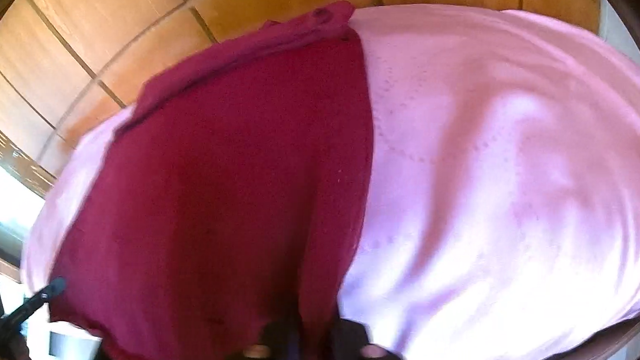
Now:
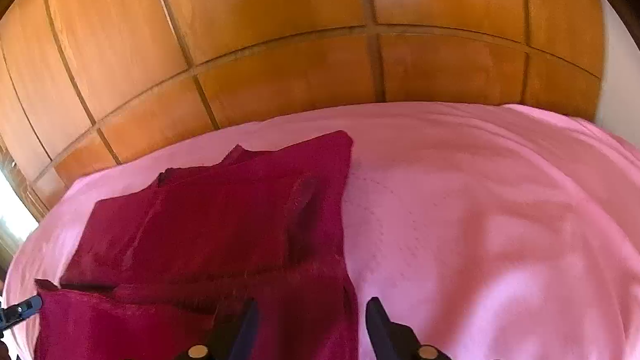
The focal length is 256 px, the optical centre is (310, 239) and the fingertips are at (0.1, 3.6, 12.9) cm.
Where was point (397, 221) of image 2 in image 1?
[402, 63]
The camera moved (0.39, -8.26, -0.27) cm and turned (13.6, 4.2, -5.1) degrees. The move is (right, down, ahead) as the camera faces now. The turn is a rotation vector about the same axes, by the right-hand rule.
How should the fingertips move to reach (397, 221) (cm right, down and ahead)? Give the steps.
In image 1: (402, 63)
Lens distortion: too large to triangulate
Depth by eye ~ 20.5 cm
Right of the camera ~ 7.3 cm
Down from the camera ~ -1.5 cm
From the fingertips = (right, down, depth) - fingertips = (7.3, -1.5, 20.5) - (0.1, 3.6, 12.9) = (7.2, -5.1, 7.6) cm
Is that point where the fingertips would close? no
